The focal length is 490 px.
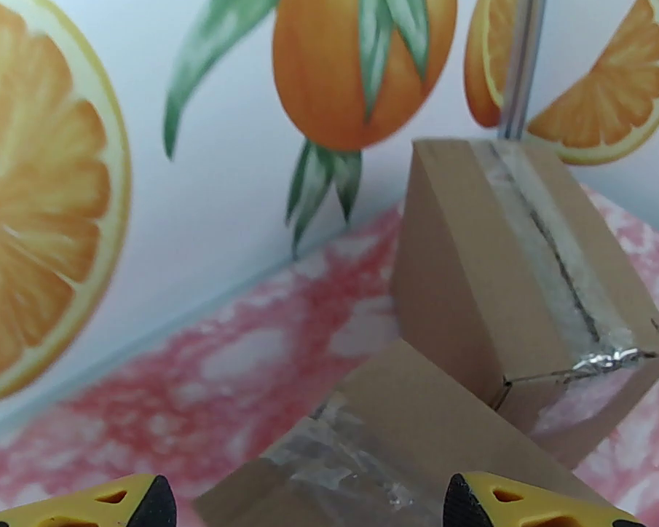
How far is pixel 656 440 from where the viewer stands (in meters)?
0.358

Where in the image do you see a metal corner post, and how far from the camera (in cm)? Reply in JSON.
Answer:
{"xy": [531, 27], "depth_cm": 60.9}

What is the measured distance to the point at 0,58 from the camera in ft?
0.790

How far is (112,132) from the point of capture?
1.095ft

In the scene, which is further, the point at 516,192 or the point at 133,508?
the point at 516,192

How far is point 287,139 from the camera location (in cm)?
46.0

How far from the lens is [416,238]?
400 millimetres

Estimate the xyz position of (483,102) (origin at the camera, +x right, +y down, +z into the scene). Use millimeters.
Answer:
(229, -235, 670)

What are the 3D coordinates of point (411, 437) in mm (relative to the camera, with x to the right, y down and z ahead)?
(37, 77, 205)

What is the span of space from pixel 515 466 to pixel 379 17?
423 mm

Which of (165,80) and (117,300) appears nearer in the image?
(165,80)

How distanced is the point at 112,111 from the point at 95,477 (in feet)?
0.957

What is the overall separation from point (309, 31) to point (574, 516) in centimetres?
42.3

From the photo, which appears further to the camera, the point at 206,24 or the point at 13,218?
the point at 206,24

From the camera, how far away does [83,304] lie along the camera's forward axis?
15.57 inches

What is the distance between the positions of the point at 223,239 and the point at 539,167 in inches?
11.75

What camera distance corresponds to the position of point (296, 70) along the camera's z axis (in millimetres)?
419

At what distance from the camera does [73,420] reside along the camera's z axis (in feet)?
1.240
